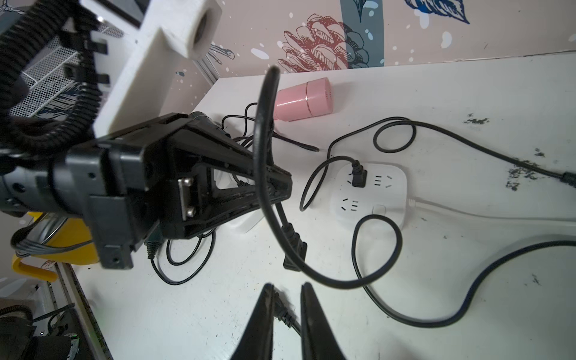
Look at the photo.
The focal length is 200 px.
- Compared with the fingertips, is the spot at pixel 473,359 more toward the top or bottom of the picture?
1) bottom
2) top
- 1) bottom
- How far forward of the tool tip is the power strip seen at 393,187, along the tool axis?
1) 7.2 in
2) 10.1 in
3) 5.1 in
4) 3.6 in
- 1) 7.2 in
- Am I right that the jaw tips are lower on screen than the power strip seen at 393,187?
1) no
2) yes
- 2) yes
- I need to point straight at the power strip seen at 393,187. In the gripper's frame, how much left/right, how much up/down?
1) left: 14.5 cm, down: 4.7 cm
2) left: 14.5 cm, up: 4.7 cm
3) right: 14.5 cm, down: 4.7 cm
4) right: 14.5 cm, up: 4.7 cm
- 3) right: 14.5 cm, down: 4.7 cm
